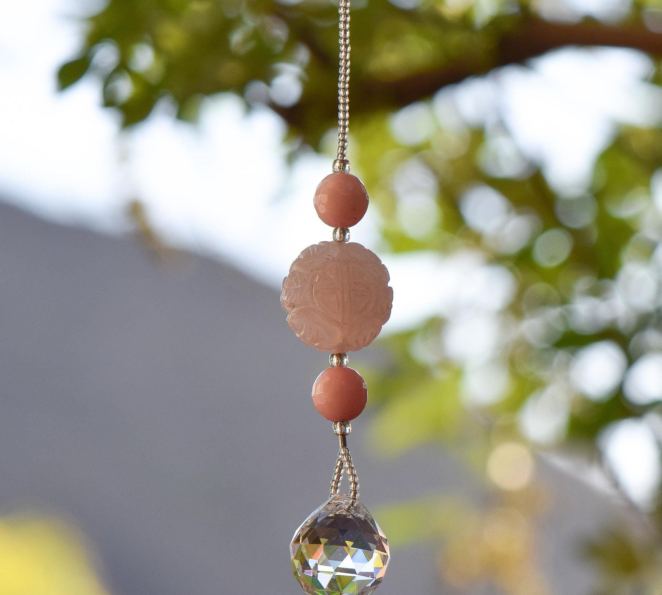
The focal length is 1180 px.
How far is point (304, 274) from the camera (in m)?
0.22
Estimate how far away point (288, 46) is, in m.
0.29
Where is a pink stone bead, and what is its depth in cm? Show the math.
Position in the image: (336, 296)
Edges: (335, 352), (337, 242)
Apparent size = sqrt((337 - 335)**2 + (352 - 242)**2) = 110 px
Physical size ~ 2.1 cm
Depth = focal length * physical size / apparent size = 1180 * 2.1 / 110 = 22.5 cm
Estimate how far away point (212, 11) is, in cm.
28.3
